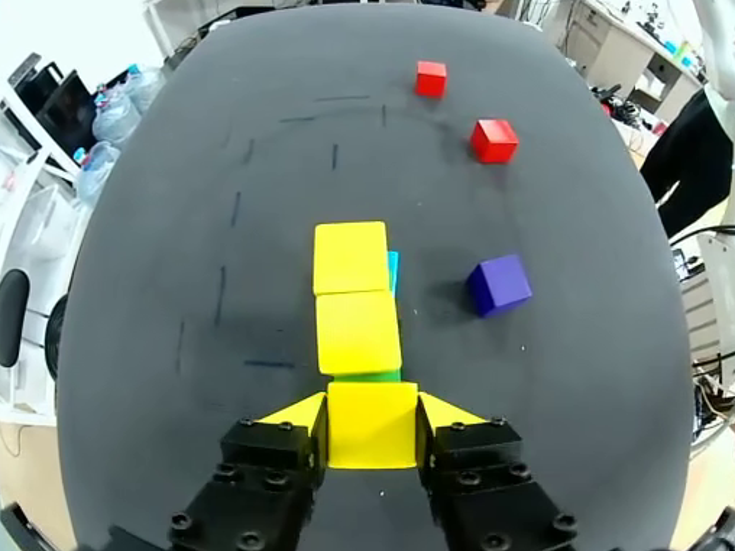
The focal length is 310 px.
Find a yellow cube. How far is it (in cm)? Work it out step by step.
Pixel: (349, 259)
Edge pixels: (314, 260), (386, 255)
Span in the image = √((386 − 314)² + (260 − 255)²) = 72 px
Real span ≈ 2.9 cm
Depth = focal length × real span ÷ span in the image = 310 × 2.9 ÷ 72 = 12.5 cm
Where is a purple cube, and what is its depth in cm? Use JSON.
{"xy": [496, 285], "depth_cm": 18.0}
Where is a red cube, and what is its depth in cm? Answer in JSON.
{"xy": [494, 141], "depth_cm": 22.5}
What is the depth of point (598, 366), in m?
0.188
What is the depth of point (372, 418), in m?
0.096
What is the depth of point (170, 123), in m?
0.289
